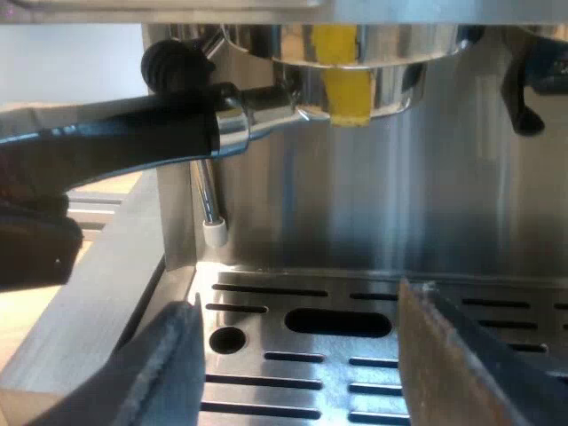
- the espresso machine at [417, 195] compared to the yellow strip at [344, 89], nearer: the yellow strip
- the surface at [447, 98] distance from viewpoint: 264 mm
- the yellow strip at [344, 89] ↔ the espresso machine at [417, 195] distance: 105 mm
- range the surface at [95, 351] to the surface at [173, 208]: 88 mm
